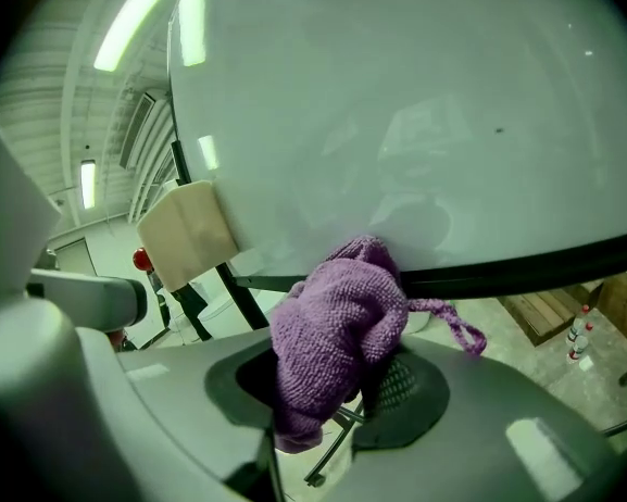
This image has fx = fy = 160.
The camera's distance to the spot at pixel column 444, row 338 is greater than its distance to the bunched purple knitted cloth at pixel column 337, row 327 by 26.5in.
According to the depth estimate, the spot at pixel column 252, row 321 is 13.5in from the camera.
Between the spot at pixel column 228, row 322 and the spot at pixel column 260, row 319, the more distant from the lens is the spot at pixel column 228, row 322.
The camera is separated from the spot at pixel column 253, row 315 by 13.6in.
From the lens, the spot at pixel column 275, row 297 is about 51.1in away.
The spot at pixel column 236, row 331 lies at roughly 56.6in from the camera.
